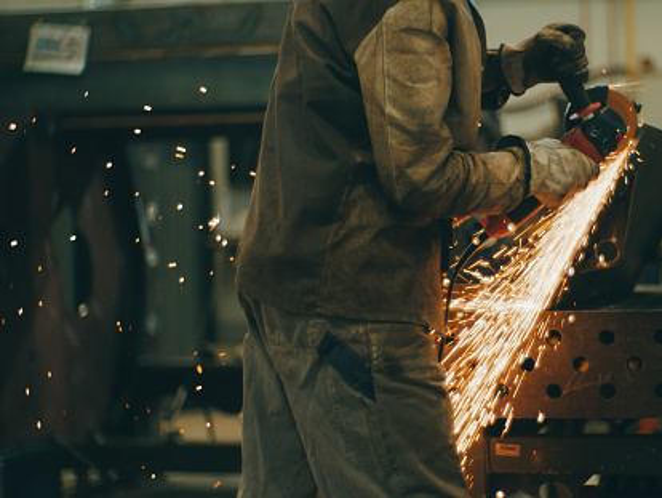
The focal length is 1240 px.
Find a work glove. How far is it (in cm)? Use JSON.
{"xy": [546, 58], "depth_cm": 278.4}
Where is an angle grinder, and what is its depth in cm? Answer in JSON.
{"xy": [582, 133], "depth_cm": 264.9}
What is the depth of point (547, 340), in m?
2.58
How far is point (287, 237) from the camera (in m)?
2.34
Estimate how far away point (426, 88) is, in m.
2.25
